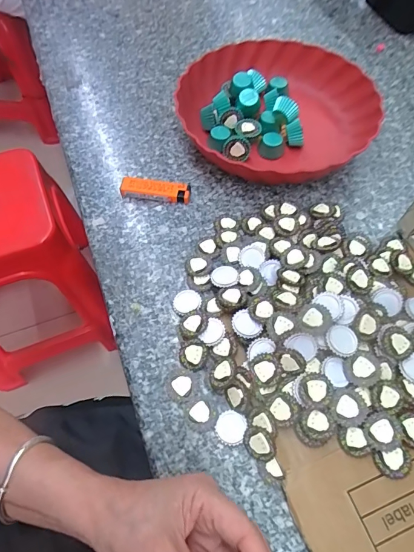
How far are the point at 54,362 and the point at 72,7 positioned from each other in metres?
0.83

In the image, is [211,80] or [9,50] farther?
[9,50]

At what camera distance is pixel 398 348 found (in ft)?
1.09

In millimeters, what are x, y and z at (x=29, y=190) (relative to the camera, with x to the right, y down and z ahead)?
(-361, -173, 795)

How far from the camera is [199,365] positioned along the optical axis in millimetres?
351

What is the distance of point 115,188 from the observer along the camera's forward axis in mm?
465

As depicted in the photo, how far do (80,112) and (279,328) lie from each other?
1.327 feet

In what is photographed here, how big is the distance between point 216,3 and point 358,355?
64.2 centimetres

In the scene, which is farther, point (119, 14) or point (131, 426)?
point (119, 14)

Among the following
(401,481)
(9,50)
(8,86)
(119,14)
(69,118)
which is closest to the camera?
(401,481)

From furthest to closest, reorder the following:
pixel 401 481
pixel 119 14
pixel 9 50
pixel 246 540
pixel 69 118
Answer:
pixel 9 50
pixel 119 14
pixel 69 118
pixel 401 481
pixel 246 540

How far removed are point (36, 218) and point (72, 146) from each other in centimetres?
31.2

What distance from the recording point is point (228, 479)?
0.31 metres

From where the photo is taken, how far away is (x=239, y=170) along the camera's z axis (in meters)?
0.43

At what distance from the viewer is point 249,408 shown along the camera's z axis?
1.068 feet

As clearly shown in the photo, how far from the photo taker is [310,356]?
12.97 inches

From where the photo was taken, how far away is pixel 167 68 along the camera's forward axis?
58.0 centimetres

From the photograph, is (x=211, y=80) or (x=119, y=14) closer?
(x=211, y=80)

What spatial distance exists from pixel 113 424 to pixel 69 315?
805 millimetres

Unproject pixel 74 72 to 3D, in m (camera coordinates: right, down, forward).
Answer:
(-0.197, -0.301, 0.577)

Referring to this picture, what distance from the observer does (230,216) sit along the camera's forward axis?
0.44 m

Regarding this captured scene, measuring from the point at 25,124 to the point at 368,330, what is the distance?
5.376 ft

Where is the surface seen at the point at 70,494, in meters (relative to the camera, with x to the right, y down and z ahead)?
(-0.092, 0.147, 0.263)
